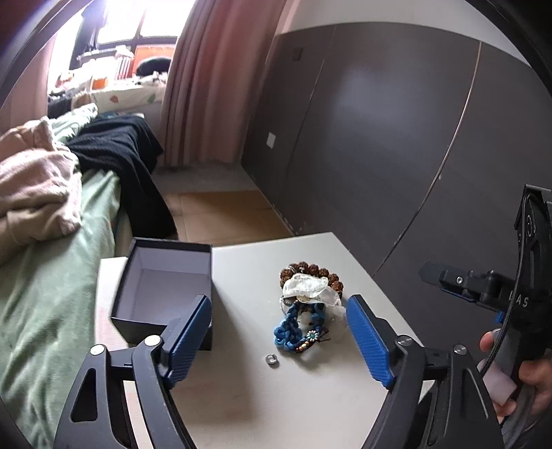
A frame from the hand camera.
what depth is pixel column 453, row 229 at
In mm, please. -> 454 millimeters
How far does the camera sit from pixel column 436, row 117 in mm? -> 426 millimeters
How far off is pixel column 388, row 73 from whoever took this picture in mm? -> 513 millimeters
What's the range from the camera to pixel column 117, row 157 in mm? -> 444 millimeters
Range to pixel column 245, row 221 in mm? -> 1124 millimeters
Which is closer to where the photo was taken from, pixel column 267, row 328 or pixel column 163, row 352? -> pixel column 163, row 352
